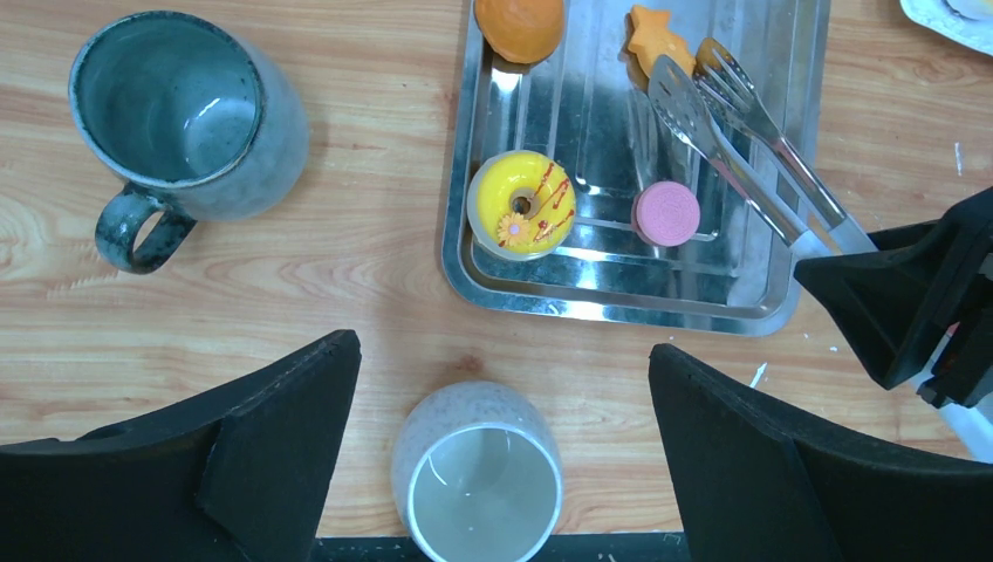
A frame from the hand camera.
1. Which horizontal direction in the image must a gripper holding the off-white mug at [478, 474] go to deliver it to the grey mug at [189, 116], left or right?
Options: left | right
left
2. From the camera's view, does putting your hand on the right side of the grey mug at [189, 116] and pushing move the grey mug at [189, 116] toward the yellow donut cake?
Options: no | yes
no
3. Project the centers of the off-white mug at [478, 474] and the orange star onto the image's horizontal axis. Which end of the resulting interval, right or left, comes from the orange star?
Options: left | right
right
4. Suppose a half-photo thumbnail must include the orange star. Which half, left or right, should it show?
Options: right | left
right
